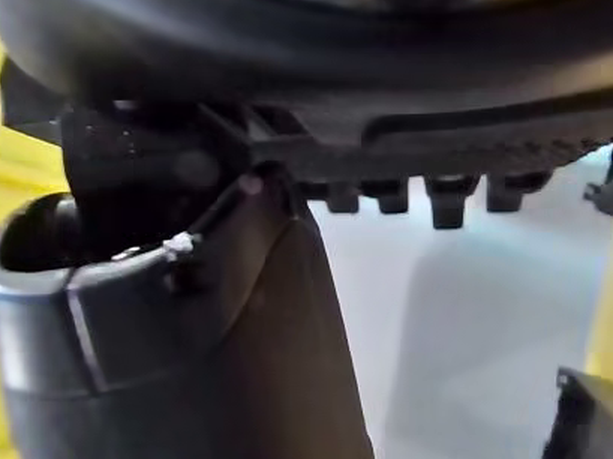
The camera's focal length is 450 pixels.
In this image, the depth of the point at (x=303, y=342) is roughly 7 centimetres.
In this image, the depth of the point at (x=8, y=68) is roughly 8 centimetres.
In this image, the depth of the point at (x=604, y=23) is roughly 5 centimetres.
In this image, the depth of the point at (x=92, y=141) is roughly 7 centimetres.
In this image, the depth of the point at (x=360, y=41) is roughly 5 centimetres.
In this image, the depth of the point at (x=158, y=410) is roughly 6 centimetres.
